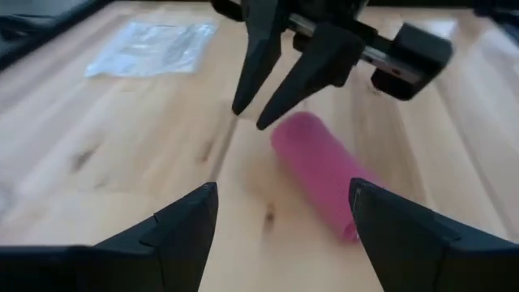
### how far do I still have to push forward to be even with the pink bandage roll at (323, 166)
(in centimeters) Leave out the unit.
8.2

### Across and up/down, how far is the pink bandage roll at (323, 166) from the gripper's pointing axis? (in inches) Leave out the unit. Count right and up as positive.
[1.4, -0.9]

